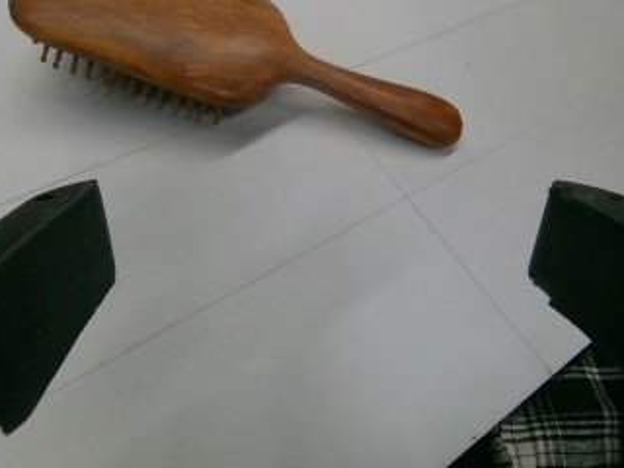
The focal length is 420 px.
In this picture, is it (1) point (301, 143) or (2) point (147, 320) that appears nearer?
(2) point (147, 320)

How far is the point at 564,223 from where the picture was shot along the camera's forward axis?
0.08 m

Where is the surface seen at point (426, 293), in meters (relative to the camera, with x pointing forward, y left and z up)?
(0.207, -0.055, -0.029)

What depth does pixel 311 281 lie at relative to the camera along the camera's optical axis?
7.88 inches

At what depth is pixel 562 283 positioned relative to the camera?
0.282 feet

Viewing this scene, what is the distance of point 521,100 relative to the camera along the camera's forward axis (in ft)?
0.91

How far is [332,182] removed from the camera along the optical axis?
0.747ft

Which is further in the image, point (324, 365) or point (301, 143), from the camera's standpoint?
point (301, 143)

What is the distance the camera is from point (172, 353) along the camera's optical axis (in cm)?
17.5

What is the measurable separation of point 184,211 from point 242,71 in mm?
75

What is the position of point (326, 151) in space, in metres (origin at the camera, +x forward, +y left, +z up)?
(0.237, -0.008, 0.046)

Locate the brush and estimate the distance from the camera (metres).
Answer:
(203, 53), 0.203 metres

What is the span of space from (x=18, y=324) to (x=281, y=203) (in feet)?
0.53

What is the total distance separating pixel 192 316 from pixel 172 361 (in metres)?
0.02

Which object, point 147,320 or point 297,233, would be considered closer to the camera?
point 147,320

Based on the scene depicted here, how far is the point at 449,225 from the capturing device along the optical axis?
0.23 metres

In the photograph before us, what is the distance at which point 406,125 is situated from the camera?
235 mm

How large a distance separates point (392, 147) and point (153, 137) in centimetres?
13.3
